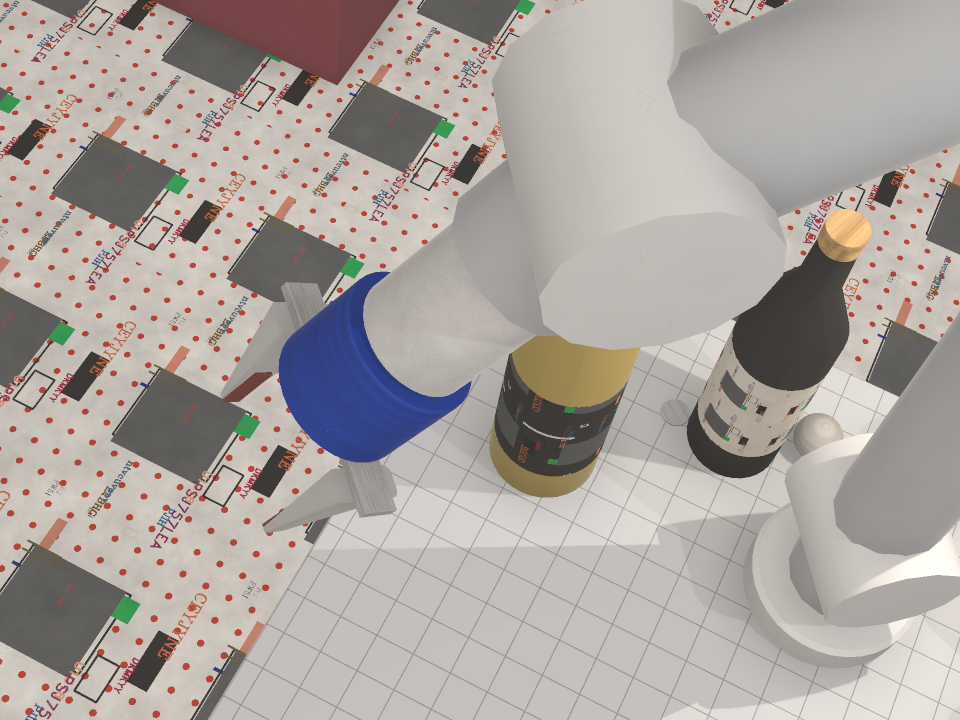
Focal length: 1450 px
Q: Could you estimate how far the coin near (675, 412) is from the camera in m?
A: 1.198 meters
Q: Could you estimate how far the ball near (816, 432) is from the camera in m?
A: 1.160 meters
Q: Could you estimate how far the bottle near (778, 356) is from the camera in m?
A: 1.013 meters
Q: Could you estimate how far the surface at (484, 203) is from the camera in m?
A: 0.605 meters
Q: Could you estimate how far the surface at (825, 351) is from the camera in m?
A: 1.011 meters
Q: Could you estimate how far the surface at (847, 348) is from the camera in m?
A: 2.274 meters
